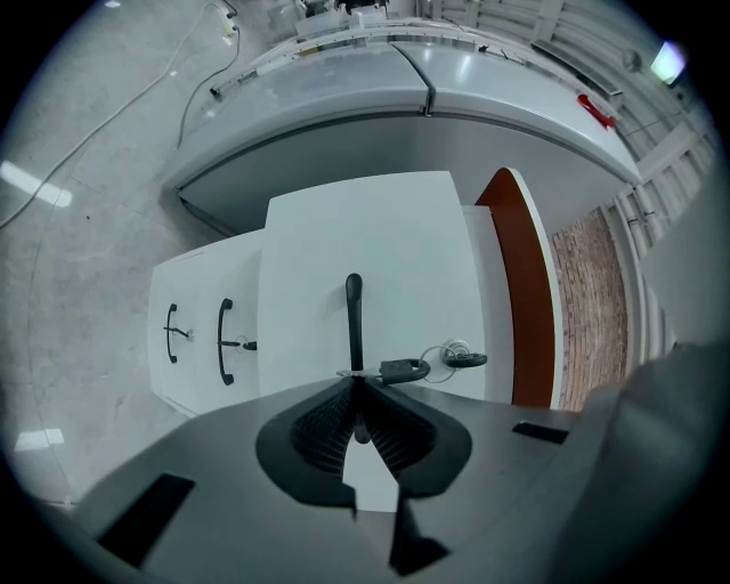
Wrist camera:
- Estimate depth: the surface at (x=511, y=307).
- About 6.9 inches
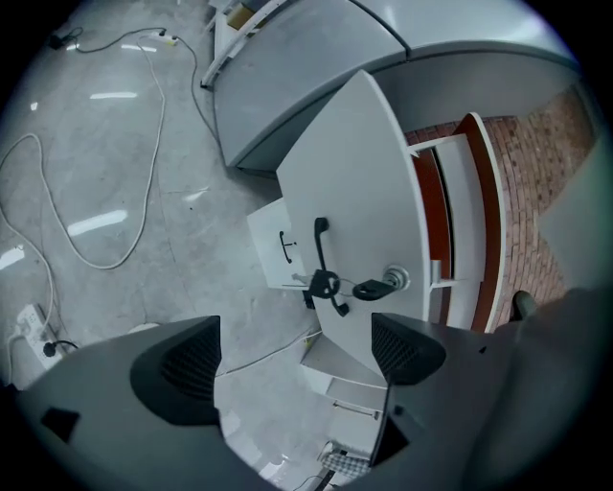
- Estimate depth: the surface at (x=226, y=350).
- About 17.6 inches
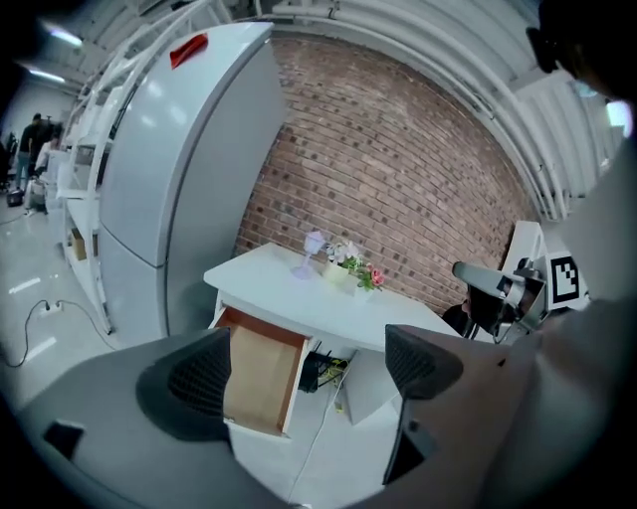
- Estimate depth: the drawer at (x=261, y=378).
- About 14.7 inches
